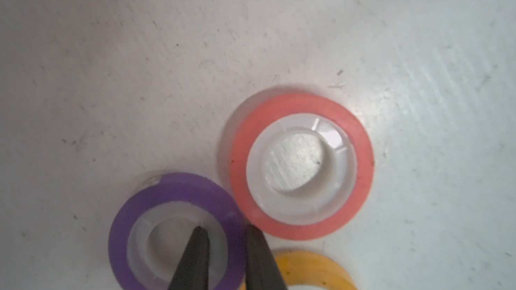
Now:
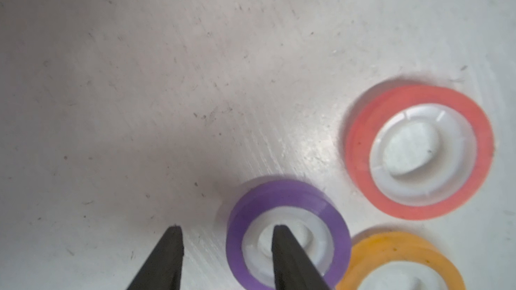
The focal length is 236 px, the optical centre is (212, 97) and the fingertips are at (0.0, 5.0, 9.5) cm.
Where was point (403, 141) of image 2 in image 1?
[288, 154]
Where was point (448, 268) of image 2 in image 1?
[347, 289]
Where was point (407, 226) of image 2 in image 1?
[305, 246]
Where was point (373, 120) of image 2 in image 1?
[248, 133]
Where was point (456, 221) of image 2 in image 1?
[356, 235]
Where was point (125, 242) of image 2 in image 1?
out of view
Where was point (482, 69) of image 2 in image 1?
[358, 73]
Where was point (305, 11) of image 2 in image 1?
[166, 22]
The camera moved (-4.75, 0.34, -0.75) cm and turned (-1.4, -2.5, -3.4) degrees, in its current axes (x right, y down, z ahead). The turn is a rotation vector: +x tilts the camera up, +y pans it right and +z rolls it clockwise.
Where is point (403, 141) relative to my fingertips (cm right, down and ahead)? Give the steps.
In image 1: (288, 154)
Lens distortion: small
Corrected for the turn = (288, 154) rotated by (1.4, 2.5, 3.4) degrees = (296, 153)
Parallax in x = 296 − 403 = -107 px
Pixels from centre = 296 − 212 = 84 px
Depth = (focal length × move right − pixels from centre × move ahead) / parallax = (236 × (-4.75) − 84 × (-0.75)) / (-107) = (-1121 − (-63)) / (-107) = -1058 / (-107) = 9.9 cm
Right of the camera = (x − centre x) × depth / focal length = (403 − 212) × 9.9 / 236 = 8.0 cm
Down from the camera = (y − centre y) × depth / focal length = (141 − 97) × 9.9 / 236 = 1.8 cm
Offset = (right, down, depth) − fingertips = (8.0, 1.8, 9.9) − (0.0, 5.0, 9.5) = (8.0, -3.2, 0.4) cm
Between the fingers? no
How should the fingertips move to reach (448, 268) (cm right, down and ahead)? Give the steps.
In image 1: (347, 289)
Lens distortion: small
Corrected for the turn = (347, 289) rotated by (1.4, 2.5, 3.4) degrees = (346, 292)
Parallax in x = 346 − 448 = -102 px
Pixels from centre = 346 − 212 = 134 px
Depth = (focal length × move right − pixels from centre × move ahead) / parallax = (236 × (-4.75) − 134 × (-0.75)) / (-102) = (-1121 − (-100.5)) / (-102) = -1020.5 / (-102) = 10.0 cm
Right of the camera ≈ 10.1 cm
Down from the camera ≈ 6.8 cm
Offset = (right, down, depth) − fingertips = (10.1, 6.8, 10.0) − (0.0, 5.0, 9.5) = (10.1, 1.8, 0.5) cm
Between the fingers? no
